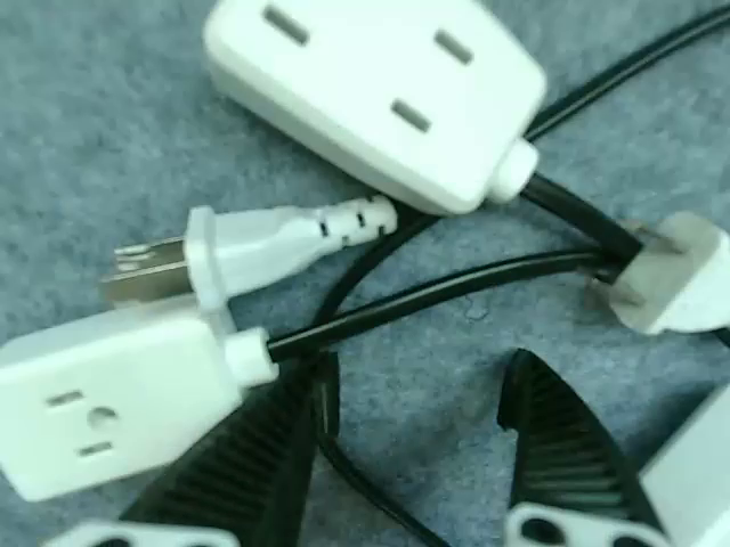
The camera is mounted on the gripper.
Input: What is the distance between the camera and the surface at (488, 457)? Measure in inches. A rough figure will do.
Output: 6 in
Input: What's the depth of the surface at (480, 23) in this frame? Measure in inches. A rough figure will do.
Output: 4 in
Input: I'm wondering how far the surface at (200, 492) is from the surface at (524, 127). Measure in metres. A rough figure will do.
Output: 0.09 m
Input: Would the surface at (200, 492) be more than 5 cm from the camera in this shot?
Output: Yes
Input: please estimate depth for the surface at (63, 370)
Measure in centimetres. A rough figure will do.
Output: 11 cm
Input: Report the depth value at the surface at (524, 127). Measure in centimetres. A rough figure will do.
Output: 11 cm
